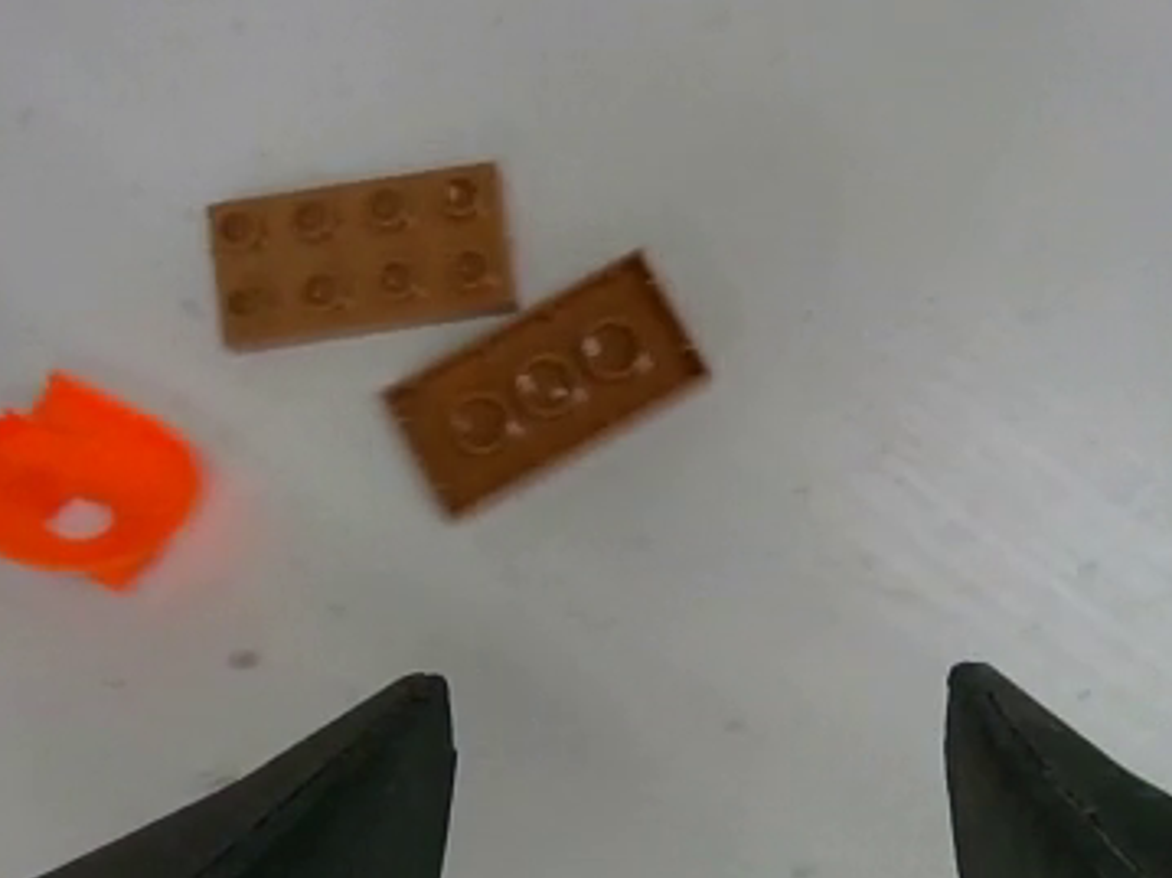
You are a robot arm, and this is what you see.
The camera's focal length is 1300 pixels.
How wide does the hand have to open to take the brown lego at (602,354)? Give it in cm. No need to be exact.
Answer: around 3 cm
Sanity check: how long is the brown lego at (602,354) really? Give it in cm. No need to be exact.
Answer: around 6 cm
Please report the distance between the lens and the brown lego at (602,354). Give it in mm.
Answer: around 278 mm
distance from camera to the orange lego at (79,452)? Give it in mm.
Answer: around 275 mm
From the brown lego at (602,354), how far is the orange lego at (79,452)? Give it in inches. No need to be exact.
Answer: around 4 in
